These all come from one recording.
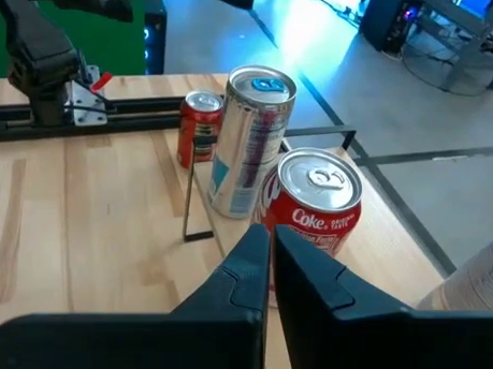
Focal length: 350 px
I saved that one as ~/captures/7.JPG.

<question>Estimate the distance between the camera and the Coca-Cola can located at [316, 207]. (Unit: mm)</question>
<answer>201</answer>
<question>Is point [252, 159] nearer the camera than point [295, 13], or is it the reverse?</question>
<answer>point [252, 159]</answer>
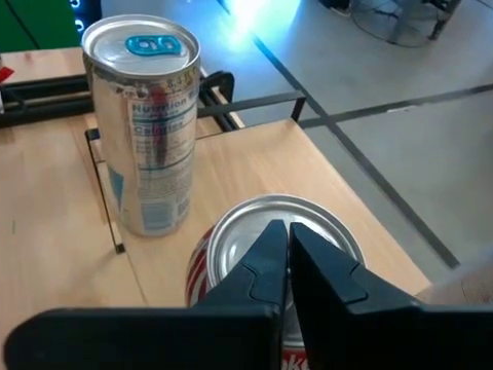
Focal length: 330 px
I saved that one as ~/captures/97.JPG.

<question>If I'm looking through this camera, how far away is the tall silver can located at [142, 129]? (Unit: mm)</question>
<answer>164</answer>
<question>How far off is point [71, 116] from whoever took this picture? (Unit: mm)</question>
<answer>514</answer>
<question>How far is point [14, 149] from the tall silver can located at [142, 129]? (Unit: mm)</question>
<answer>394</answer>
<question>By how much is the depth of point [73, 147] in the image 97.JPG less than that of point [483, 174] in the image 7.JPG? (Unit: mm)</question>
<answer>1702</answer>
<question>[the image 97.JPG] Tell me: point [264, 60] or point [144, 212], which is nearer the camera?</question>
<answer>point [144, 212]</answer>
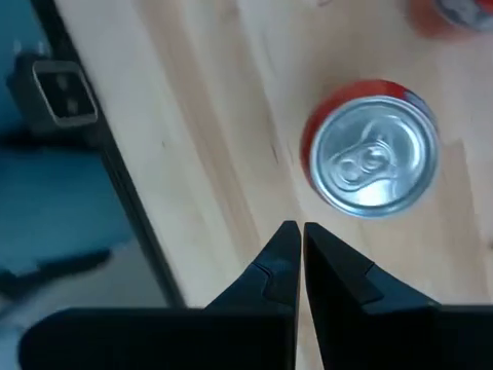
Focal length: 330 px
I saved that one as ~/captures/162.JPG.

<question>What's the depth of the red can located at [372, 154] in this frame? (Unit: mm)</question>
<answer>141</answer>
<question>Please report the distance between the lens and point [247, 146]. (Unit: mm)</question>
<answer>280</answer>
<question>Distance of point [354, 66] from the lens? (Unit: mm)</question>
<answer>241</answer>
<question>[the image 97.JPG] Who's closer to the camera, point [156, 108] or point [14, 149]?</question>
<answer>point [156, 108]</answer>
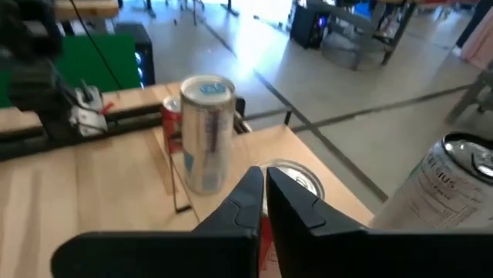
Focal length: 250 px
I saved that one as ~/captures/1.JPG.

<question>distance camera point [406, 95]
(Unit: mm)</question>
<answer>2687</answer>
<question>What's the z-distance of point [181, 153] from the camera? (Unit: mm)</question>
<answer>355</answer>
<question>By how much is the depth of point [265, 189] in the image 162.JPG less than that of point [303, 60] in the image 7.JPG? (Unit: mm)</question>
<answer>2592</answer>
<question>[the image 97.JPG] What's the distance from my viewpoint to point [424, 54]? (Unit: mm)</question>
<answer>2813</answer>
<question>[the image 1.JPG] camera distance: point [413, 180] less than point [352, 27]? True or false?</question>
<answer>True.</answer>
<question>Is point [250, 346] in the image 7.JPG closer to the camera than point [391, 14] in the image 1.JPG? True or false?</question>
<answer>True.</answer>
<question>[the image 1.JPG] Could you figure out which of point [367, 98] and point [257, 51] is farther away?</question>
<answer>point [257, 51]</answer>
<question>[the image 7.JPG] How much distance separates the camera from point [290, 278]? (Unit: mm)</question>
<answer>82</answer>
